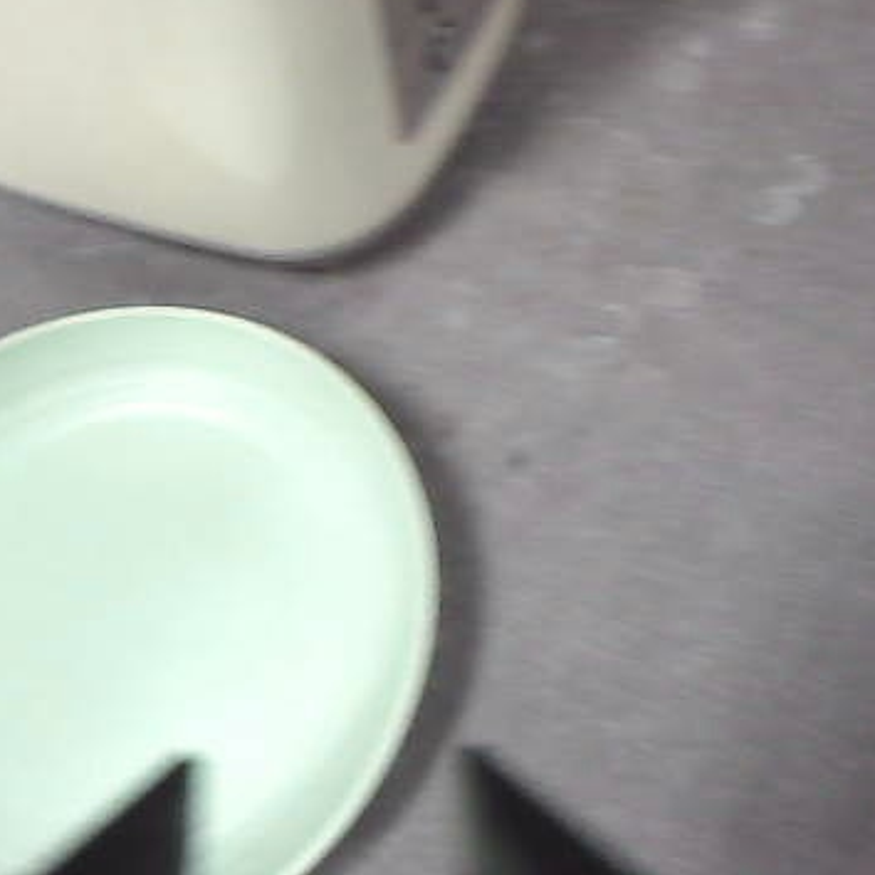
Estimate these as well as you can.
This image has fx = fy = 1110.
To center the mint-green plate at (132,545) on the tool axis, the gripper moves 0.061 metres to the left and 0.062 metres down.
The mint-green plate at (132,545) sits 0.235 metres from the gripper's fingertips.
